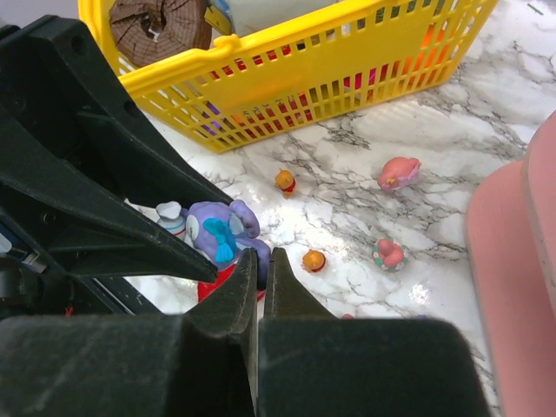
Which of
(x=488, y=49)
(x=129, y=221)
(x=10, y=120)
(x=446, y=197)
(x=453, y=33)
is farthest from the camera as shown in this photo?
(x=488, y=49)

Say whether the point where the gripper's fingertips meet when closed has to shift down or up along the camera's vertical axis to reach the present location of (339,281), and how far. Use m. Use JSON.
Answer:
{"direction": "down", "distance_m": 0.077}

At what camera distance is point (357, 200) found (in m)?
0.489

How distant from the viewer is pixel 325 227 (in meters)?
0.491

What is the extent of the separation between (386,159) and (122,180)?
0.392 m

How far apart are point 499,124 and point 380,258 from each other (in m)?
0.263

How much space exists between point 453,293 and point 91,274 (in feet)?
1.353

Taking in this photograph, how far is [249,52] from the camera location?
1.045 feet

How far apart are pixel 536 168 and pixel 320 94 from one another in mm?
263

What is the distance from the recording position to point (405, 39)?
369 mm

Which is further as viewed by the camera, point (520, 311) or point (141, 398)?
point (520, 311)

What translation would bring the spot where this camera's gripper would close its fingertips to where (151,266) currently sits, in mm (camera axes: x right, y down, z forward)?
(-59, 9, 24)

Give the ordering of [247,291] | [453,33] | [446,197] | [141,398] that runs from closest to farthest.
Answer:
[141,398]
[247,291]
[453,33]
[446,197]

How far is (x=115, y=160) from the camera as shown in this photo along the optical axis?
0.592 feet

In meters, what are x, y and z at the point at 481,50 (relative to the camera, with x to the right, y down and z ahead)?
(0.301, -0.239, 0.504)

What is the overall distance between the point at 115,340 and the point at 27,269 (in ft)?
1.816

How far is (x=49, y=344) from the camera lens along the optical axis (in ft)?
0.107

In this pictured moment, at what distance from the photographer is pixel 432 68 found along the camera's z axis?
1.452 ft

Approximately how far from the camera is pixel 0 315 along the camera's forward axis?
1.420 ft

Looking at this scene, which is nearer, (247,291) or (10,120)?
(247,291)

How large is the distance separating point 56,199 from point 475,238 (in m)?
0.434

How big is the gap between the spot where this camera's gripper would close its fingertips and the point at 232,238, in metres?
0.020

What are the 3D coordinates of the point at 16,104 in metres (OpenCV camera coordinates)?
(-0.107, -0.043, 0.136)

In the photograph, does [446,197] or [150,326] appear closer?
[150,326]

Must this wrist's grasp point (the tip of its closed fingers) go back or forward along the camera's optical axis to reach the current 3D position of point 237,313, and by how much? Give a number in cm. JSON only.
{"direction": "back", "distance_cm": 6.9}

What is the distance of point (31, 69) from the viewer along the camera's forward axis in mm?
139

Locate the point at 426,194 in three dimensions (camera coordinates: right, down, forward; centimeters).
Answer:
(20.2, -2.2, 46.9)
